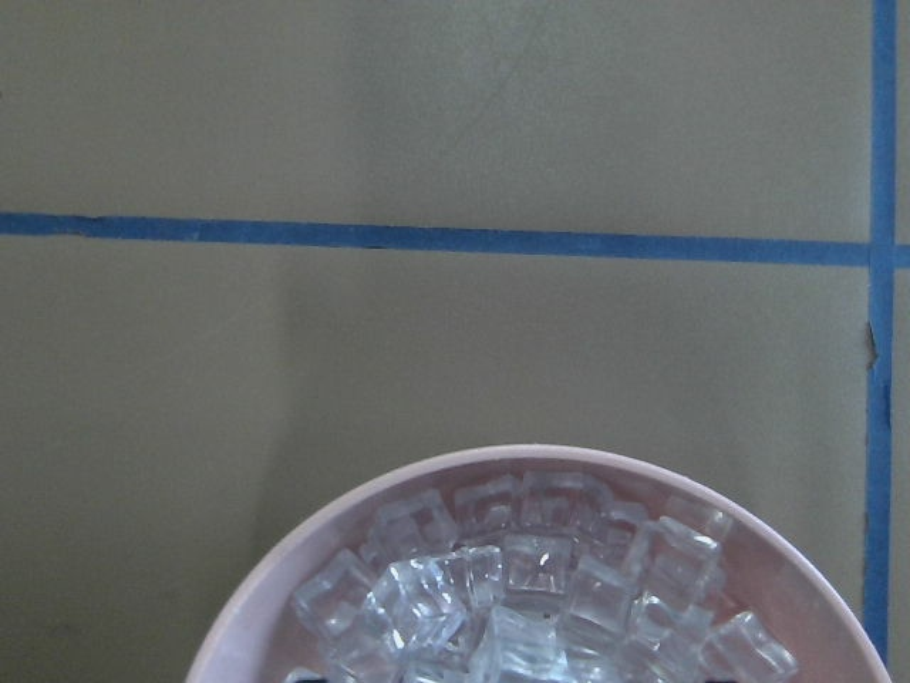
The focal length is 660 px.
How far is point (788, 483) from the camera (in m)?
0.271
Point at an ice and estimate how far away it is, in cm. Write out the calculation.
Location: (327, 604)
Endpoints: (303, 625), (368, 568)
Size in the image = sqrt((368 - 303)**2 + (625 - 568)**2) = 86 px
Physical size ~ 3.0 cm
Depth = focal length * physical size / size in the image = 660 * 3.0 / 86 = 23.0 cm
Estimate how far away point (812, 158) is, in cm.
27.7
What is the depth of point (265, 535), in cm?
27.7
